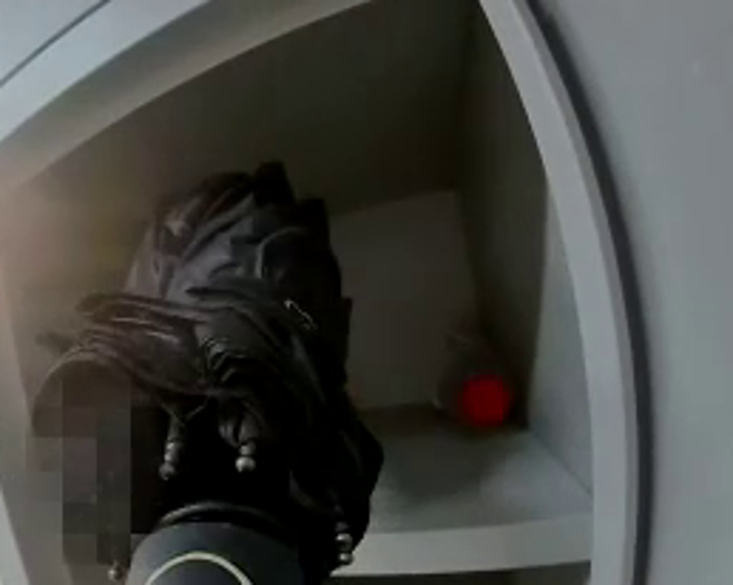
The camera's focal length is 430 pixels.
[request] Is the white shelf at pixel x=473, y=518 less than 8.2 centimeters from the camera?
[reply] no
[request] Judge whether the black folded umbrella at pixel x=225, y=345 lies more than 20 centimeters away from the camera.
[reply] no
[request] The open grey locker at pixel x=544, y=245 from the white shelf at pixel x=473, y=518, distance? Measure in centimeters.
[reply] 13
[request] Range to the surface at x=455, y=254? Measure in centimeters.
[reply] 51
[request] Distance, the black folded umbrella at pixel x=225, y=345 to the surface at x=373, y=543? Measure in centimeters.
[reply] 13
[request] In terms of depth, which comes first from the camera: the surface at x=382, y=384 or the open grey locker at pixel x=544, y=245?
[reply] open grey locker at pixel x=544, y=245
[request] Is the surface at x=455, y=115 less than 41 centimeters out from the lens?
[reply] yes
